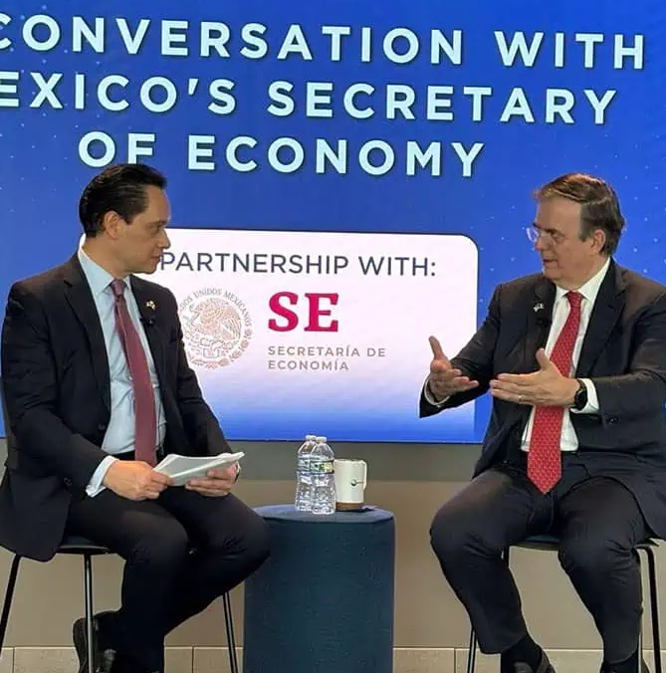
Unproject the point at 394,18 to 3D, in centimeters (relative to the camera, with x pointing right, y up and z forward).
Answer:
(20, 105, 445)

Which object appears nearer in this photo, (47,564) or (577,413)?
(577,413)

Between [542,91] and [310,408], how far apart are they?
51.6 inches

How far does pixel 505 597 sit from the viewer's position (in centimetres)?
345

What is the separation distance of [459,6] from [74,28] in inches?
50.0

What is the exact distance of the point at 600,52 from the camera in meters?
4.50

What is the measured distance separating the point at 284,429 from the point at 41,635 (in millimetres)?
1048

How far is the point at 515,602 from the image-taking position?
3.47m

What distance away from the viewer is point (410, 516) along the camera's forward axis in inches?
177

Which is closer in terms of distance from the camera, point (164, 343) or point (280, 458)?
point (164, 343)

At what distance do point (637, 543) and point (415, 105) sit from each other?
1737 mm

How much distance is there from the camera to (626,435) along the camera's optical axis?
350cm

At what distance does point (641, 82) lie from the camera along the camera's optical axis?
178 inches

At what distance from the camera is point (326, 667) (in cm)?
354

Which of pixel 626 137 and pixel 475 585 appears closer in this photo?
pixel 475 585

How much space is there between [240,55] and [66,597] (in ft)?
6.14

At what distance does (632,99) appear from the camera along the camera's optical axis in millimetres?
4516

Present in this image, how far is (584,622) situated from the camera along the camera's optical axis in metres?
4.57

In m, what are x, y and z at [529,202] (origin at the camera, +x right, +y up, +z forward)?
(0.65, 0.45, 4.49)

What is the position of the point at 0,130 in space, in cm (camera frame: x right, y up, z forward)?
(-108, 67, 434)

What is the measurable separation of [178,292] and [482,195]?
106 centimetres
